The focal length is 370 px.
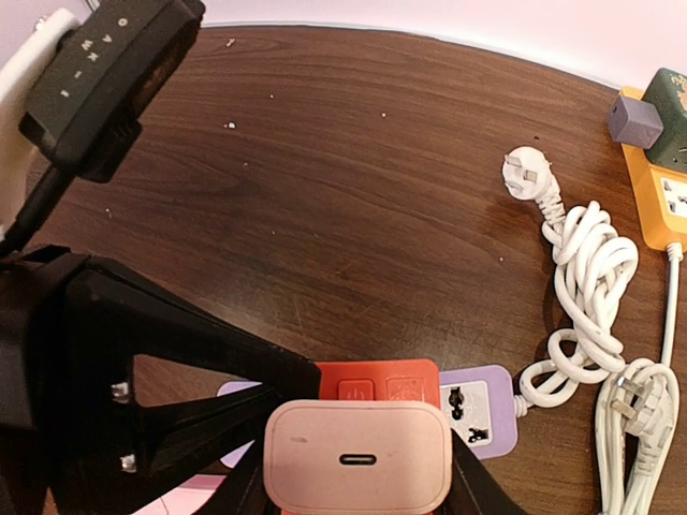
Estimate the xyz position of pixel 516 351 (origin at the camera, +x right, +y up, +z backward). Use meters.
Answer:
(0.103, -0.059, -0.203)

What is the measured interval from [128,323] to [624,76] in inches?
18.31

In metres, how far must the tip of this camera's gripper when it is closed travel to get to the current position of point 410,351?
0.124

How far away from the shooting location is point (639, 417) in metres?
0.142

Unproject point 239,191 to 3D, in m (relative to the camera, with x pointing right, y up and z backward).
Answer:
(-0.086, 0.050, -0.276)

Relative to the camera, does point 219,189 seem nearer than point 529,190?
No

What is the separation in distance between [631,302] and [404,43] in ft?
1.058

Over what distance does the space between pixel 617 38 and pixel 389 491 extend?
0.430m

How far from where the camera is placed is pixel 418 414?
7.6 cm

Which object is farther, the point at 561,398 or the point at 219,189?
the point at 219,189

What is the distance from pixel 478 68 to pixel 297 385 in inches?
13.15

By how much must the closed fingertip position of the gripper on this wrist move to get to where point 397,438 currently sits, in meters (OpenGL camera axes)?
(0.009, 0.014, 0.019)

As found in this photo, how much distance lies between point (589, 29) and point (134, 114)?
407mm

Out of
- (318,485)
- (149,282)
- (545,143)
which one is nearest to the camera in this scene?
(318,485)

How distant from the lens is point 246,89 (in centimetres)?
33.1

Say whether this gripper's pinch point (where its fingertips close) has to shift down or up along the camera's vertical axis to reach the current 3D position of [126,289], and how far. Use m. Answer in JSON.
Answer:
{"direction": "up", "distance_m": 0.046}

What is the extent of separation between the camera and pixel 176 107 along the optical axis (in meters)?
0.336

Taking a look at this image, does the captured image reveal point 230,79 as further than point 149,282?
Yes

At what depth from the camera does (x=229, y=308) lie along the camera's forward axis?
0.772 feet

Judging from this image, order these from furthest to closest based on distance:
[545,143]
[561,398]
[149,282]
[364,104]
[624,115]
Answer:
[364,104] > [545,143] > [624,115] > [561,398] > [149,282]

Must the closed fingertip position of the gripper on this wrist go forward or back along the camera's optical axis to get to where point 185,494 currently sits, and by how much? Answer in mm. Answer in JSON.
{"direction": "forward", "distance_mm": 61}

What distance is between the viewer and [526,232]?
0.770 feet

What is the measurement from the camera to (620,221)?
229mm

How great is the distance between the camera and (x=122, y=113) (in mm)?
70

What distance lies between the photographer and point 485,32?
32.6 centimetres

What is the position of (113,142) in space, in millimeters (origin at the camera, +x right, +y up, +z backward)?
(-56, 27, -71)

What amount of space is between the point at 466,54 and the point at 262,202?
255 millimetres
